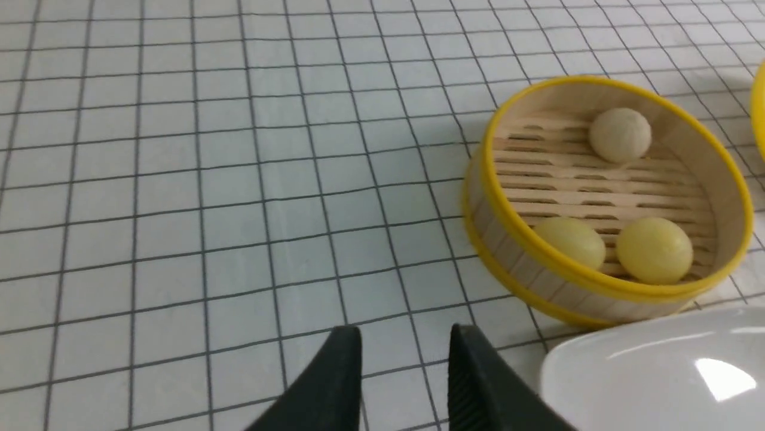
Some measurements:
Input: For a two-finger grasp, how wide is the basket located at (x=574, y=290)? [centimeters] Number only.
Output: 20.7
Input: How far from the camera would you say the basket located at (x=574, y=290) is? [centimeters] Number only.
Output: 39.0
